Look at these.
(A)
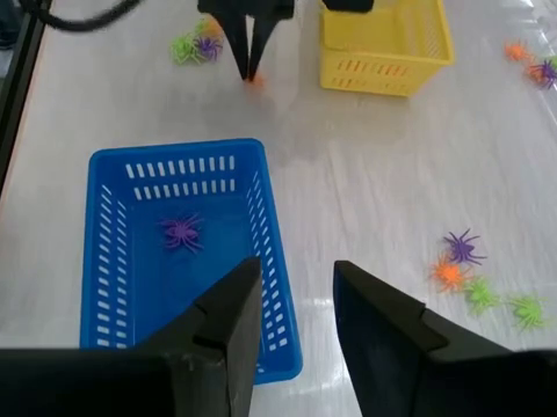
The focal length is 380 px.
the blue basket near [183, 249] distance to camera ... 27.4 cm.
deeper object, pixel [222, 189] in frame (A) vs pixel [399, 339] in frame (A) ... Pixel [222, 189] in frame (A).
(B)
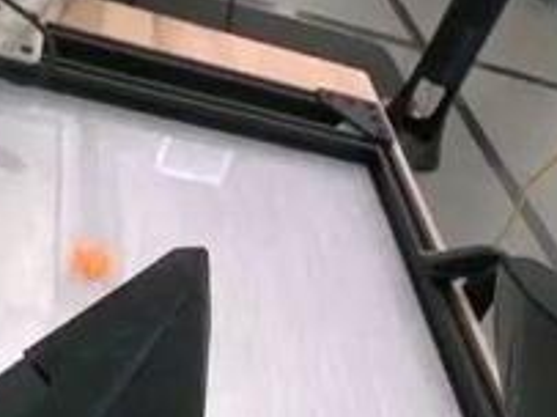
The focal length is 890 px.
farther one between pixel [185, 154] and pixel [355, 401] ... Pixel [185, 154].
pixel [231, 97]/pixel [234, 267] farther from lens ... Pixel [231, 97].
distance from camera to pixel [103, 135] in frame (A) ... 31.5 cm.
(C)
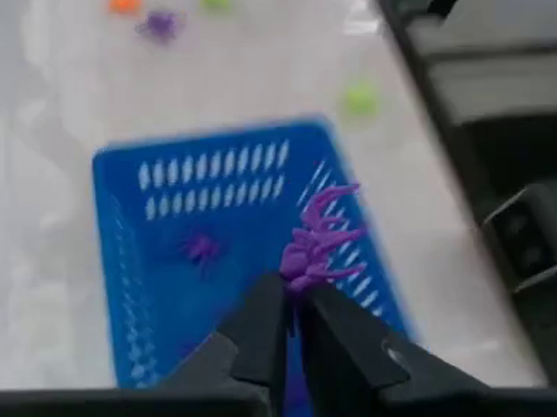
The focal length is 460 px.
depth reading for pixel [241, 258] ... 25.5 cm.
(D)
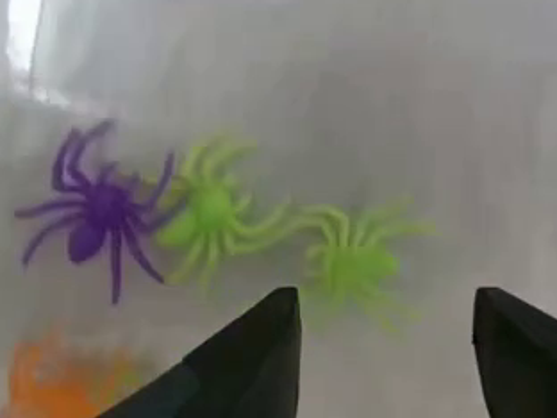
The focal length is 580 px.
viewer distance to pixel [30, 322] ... 10.8 cm.
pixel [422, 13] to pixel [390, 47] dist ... 1.0 cm.
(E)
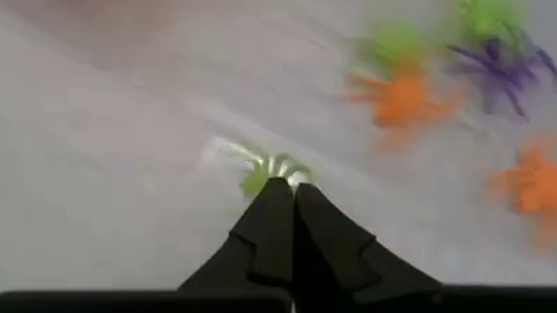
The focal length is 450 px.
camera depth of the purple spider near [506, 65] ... 13.4 cm.
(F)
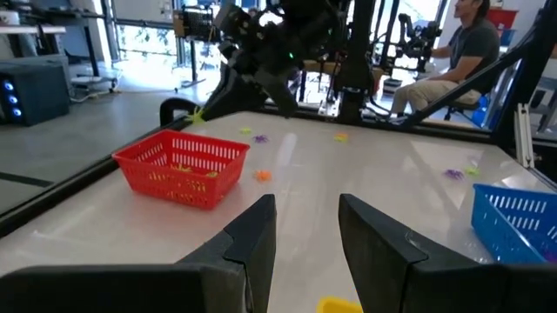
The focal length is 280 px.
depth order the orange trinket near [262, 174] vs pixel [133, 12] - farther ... Pixel [133, 12].
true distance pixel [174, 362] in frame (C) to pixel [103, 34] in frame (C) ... 23.7 cm.
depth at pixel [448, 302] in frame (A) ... 28.0 cm.
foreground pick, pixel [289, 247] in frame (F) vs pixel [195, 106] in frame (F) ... Pixel [289, 247] in frame (F).
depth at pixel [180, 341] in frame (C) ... 22.2 cm.
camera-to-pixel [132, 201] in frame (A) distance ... 27.7 cm.
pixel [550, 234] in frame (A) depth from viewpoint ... 31.8 cm.
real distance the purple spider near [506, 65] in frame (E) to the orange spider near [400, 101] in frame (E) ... 3.4 cm.
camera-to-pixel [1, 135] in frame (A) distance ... 30.3 cm.
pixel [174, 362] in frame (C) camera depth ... 21.6 cm.
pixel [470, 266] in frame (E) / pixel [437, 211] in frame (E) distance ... 1.6 cm.
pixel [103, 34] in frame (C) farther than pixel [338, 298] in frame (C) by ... 23.1 cm.
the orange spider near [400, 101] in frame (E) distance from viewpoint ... 13.3 cm.
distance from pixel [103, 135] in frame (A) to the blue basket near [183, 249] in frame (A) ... 12.8 cm.
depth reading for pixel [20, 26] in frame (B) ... 64.1 cm.
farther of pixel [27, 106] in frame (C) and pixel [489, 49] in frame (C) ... Pixel [489, 49] in frame (C).
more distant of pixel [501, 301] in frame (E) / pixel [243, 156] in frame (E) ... Pixel [243, 156] in frame (E).
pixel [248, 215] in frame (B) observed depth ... 63.0 cm.
